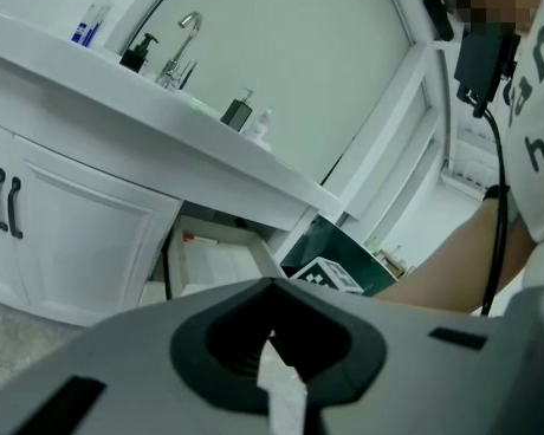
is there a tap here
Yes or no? Yes
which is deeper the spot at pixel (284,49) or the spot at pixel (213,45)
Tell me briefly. That would be the spot at pixel (284,49).
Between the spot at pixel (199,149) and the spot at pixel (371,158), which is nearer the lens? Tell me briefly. The spot at pixel (199,149) is nearer.
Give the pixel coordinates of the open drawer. (207,258)
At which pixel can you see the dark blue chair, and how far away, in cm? I can't see the dark blue chair here.
